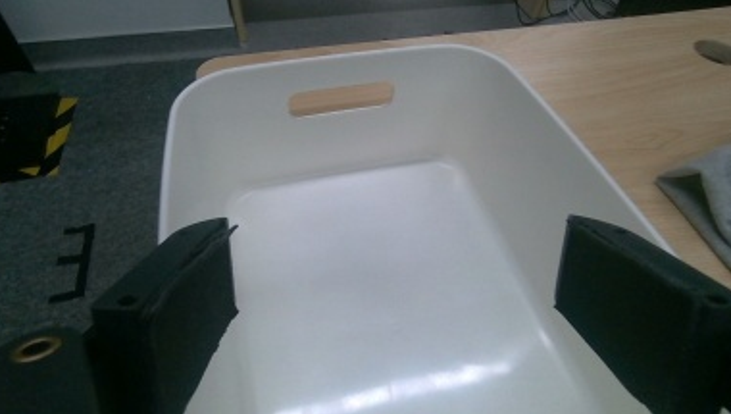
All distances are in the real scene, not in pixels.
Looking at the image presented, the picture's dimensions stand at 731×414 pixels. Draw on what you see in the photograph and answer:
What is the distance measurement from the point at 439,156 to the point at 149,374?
29.6 cm

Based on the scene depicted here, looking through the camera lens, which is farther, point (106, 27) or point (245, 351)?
point (106, 27)

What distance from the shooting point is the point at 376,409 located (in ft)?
0.729

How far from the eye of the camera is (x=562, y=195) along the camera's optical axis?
0.235 metres

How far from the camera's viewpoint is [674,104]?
0.405 m

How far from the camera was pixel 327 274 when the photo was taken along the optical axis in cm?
27.0

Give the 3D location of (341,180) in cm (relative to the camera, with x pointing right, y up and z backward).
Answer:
(-1.9, 2.0, -32.1)

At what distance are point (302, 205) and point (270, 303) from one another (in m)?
0.079

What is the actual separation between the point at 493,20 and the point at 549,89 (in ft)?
4.699

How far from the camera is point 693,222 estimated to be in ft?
1.028

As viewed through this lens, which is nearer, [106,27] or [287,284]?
[287,284]

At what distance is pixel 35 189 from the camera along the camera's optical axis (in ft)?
3.389

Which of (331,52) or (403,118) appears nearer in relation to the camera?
(403,118)

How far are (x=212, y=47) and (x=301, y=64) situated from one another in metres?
1.372

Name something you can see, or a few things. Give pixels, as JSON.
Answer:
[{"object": "bin", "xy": [368, 83]}]

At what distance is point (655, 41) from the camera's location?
476 mm

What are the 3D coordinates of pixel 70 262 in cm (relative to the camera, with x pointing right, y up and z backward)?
(-67.1, -12.7, -91.8)

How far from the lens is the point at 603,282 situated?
86 millimetres
